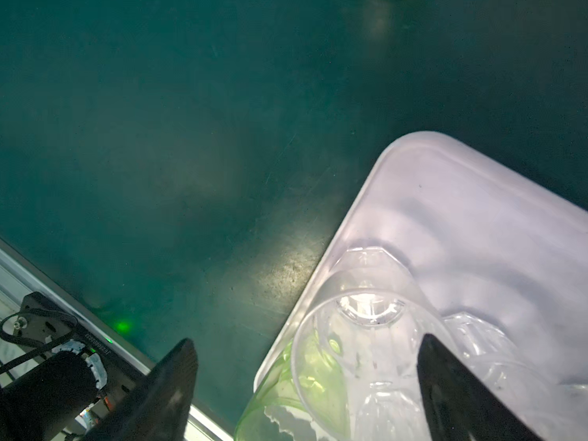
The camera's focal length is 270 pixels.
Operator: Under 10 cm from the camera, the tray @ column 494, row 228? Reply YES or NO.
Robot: NO.
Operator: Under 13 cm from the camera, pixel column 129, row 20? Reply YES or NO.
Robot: NO.
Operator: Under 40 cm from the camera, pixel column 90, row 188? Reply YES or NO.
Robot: YES.
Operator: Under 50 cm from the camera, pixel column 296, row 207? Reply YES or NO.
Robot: YES.
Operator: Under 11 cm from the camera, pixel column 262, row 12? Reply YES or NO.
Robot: NO.
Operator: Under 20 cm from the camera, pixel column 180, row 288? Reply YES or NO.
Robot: NO.
